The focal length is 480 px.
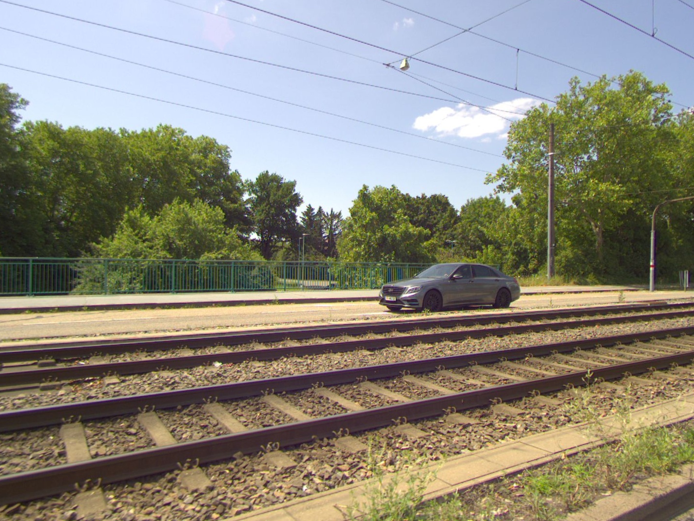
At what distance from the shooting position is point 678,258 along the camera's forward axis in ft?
147

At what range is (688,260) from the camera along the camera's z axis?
4520 cm

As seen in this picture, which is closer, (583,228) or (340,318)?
(340,318)

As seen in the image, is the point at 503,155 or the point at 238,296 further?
the point at 503,155

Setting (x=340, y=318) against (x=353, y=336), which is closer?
(x=353, y=336)

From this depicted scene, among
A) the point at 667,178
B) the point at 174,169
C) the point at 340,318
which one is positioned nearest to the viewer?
the point at 340,318

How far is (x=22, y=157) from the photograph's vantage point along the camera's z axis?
4932 centimetres

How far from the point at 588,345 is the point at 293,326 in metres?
5.36

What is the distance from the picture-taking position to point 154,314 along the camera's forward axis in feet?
39.0

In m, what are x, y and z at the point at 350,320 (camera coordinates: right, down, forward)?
(0.06, 1.27, 10.61)

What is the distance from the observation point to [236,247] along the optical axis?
45.2 m

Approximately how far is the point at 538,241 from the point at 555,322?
1054 inches

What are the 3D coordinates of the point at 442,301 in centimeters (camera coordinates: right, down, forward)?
(291, 119, 1478)

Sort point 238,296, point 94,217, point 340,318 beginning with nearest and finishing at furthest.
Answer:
point 340,318
point 238,296
point 94,217

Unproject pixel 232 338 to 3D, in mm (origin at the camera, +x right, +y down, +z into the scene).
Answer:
(-2035, 1329, 8463)

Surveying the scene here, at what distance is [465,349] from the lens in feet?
24.1

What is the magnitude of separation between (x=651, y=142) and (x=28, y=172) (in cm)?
5525

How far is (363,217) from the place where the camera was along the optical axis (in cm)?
2709

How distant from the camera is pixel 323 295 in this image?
19144 millimetres

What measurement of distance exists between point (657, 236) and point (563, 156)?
13.4 m

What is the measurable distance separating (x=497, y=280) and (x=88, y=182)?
53051mm

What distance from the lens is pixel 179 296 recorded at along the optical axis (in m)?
16.0

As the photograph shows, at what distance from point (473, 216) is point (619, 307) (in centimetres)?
6339
